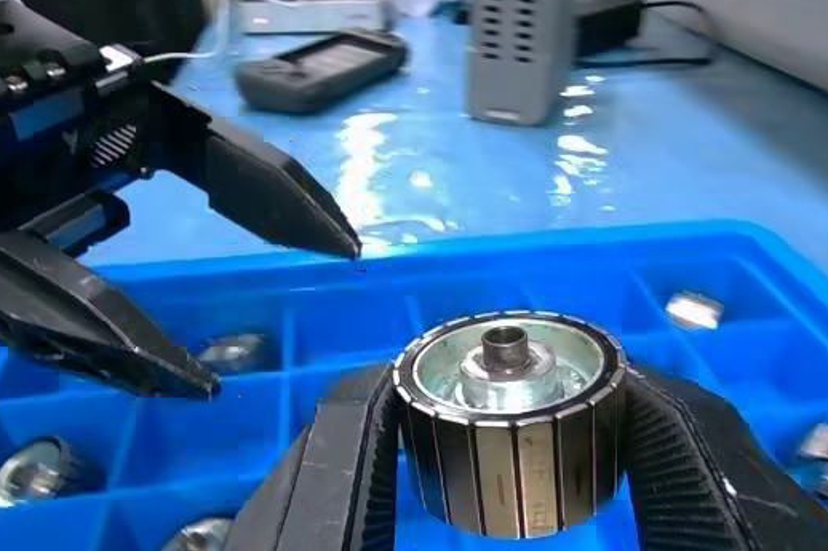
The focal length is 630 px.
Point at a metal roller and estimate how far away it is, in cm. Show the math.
Position in the image: (512, 416)
Opposite edges: (406, 425), (619, 425)
Size in the image = 619 - 406 = 213 px
True size ≈ 2.9 cm
Depth = focal length * true size / size in the image = 630 * 2.9 / 213 = 8.6 cm
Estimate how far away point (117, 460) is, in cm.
21.4
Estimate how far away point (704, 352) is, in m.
0.265
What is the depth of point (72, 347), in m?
0.125
